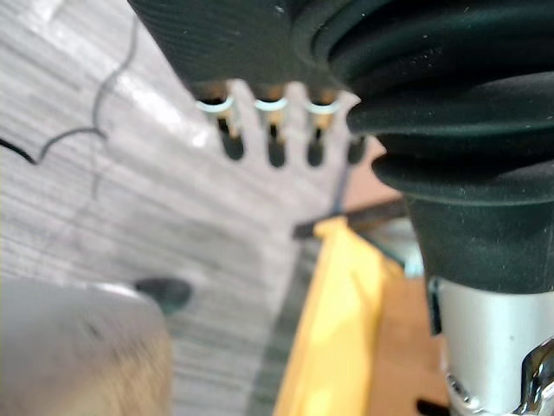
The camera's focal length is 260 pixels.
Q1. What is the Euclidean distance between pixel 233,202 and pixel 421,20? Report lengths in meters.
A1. 0.610

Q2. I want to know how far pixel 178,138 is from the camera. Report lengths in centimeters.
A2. 59.1

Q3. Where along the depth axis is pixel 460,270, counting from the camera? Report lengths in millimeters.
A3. 60

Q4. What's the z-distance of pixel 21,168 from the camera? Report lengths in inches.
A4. 17.5

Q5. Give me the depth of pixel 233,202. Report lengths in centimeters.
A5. 63.9

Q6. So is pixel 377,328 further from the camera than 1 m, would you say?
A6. No.

